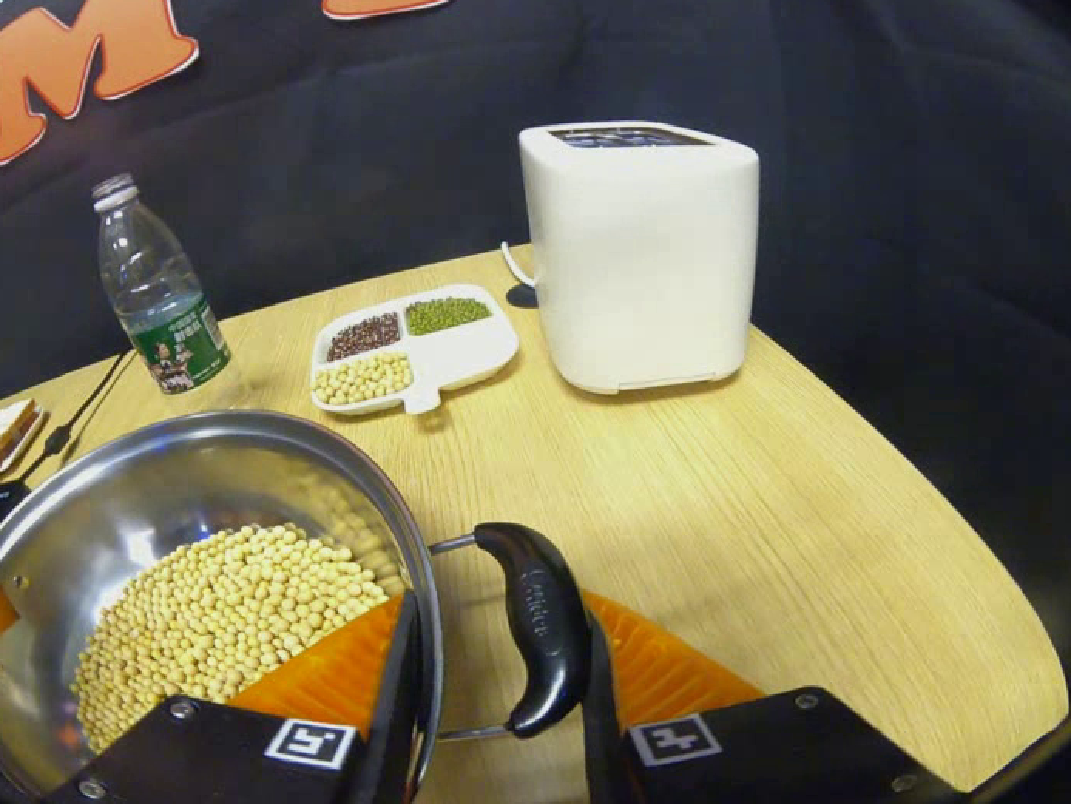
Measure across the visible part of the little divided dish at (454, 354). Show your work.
Physical size ≈ 15.5 cm
Edges: (308, 383), (511, 327)
Size in the image = √((511 − 308)² + (383 − 327)²) = 211 px
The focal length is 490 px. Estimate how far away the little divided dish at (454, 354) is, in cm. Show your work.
Distance from the camera = focal length × physical size / size in the image = 490 × 15.5 / 211 = 36.0 cm
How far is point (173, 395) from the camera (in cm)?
29.0
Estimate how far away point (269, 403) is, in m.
0.36
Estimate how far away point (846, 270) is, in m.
0.54
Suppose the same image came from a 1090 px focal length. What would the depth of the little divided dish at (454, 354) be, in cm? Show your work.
Distance from the camera = focal length × physical size / size in the image = 1090 × 15.5 / 211 = 80.1 cm
